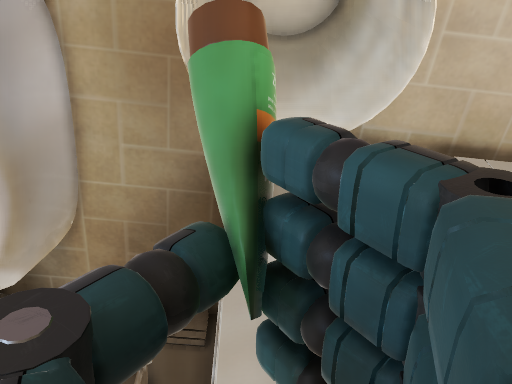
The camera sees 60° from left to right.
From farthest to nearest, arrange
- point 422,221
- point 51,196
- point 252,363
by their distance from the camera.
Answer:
point 51,196 > point 252,363 > point 422,221

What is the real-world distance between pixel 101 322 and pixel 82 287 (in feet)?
0.045

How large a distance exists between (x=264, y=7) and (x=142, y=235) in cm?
45.4

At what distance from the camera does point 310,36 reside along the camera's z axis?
0.607 meters

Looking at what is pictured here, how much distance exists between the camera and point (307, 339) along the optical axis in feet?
0.496

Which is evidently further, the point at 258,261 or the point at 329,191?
the point at 258,261

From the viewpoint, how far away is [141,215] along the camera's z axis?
0.799m

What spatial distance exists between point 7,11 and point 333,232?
56.4 cm

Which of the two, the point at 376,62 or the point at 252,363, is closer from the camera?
the point at 252,363

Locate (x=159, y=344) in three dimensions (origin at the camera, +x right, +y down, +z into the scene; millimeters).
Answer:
(-29, 45, 131)

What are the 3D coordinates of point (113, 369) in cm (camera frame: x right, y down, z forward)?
(-3.8, 4.7, 11.8)

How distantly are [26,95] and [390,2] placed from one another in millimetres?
453

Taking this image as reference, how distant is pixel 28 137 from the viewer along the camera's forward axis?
1.928 feet

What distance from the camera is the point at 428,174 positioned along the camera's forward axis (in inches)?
3.99

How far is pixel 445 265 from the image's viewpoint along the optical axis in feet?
0.257

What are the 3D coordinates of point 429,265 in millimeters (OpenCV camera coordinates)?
(35, 15, 91)

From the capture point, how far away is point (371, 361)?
0.419ft

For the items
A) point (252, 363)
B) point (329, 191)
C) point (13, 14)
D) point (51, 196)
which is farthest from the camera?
point (51, 196)

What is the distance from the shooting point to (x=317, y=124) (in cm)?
14.4

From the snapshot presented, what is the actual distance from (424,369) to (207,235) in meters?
0.088

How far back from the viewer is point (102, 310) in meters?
0.119

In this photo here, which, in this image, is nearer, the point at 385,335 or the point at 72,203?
the point at 385,335

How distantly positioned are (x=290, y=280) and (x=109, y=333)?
6.9 cm
